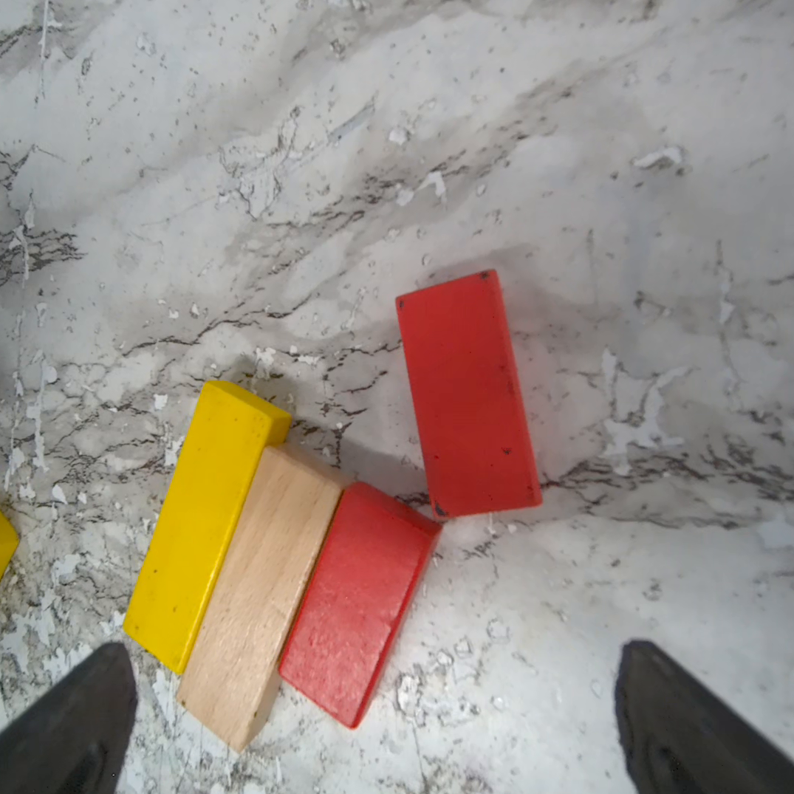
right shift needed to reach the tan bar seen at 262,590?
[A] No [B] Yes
A

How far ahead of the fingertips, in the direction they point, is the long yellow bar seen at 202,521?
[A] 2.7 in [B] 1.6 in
A

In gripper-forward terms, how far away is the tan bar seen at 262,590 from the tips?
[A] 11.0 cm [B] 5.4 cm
B

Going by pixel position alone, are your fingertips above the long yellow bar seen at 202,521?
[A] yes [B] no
B

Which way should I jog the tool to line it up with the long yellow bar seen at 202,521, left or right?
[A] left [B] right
A

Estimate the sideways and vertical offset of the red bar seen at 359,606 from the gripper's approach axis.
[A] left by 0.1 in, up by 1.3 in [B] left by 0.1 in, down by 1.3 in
B

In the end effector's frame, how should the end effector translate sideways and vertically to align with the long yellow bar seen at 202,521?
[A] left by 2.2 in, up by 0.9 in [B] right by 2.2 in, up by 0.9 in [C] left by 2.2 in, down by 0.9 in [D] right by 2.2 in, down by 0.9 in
C

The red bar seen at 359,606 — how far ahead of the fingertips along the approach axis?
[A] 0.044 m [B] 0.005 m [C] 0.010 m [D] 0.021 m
A

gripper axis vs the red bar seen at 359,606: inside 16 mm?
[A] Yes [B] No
B

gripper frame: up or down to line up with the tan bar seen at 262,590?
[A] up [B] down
B

